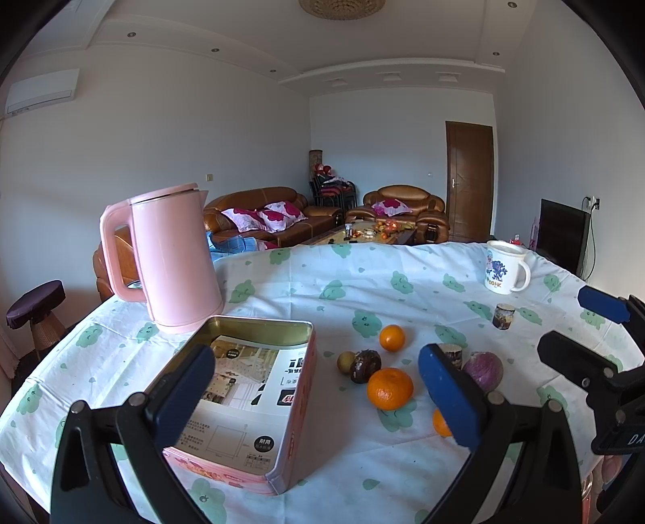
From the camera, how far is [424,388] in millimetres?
235

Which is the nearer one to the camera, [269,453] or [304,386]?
[269,453]

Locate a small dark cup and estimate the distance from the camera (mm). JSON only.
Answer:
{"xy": [503, 316], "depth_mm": 302}

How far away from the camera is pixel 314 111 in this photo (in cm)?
415.3

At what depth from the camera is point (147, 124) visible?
1.728 m

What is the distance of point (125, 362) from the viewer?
0.269 m

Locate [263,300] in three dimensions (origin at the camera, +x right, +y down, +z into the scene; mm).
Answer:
(-94, 45, 440)

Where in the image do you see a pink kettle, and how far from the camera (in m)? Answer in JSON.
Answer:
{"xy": [173, 258], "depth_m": 0.324}

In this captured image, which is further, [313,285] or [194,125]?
[194,125]

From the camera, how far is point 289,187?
3.695m

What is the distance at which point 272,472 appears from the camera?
12.3 cm

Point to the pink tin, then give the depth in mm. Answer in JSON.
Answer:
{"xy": [298, 406], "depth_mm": 195}

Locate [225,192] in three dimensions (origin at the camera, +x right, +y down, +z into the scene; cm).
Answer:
(-116.0, -106.1, 289.0)

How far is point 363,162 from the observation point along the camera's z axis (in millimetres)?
4140

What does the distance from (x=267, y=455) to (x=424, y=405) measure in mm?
162

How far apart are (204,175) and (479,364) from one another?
3073 mm

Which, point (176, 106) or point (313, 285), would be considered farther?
point (176, 106)

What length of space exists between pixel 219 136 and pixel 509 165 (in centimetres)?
413.3

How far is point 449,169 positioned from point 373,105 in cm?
180.0

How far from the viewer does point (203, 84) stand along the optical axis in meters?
2.126
